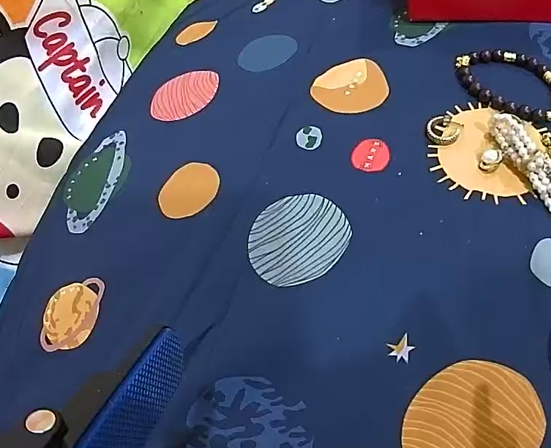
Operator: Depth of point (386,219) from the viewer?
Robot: About 19.9 cm.
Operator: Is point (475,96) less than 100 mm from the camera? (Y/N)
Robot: N.
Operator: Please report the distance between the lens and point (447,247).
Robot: About 18.4 cm.
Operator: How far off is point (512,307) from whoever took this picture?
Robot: About 16.2 cm.
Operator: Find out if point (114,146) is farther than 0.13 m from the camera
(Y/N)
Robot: Y.
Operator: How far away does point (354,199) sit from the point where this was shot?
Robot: About 20.9 cm.
